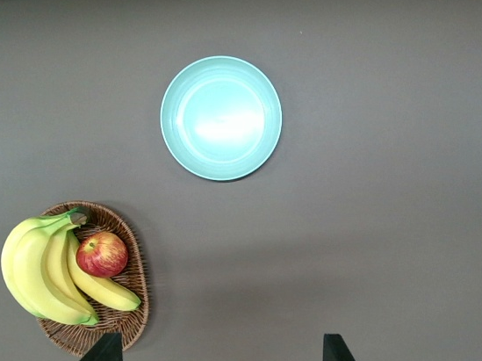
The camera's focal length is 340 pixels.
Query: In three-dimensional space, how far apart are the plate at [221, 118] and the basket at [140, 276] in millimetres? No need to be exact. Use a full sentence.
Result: The vector from the plate to the basket has a length of 301 millimetres.
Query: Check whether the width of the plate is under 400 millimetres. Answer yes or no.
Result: Yes
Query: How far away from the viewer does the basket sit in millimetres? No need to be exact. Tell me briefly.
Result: The camera depth at the basket is 582 millimetres.
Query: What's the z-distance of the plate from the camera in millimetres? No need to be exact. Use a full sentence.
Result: From where the picture was taken, the plate is about 568 millimetres away.
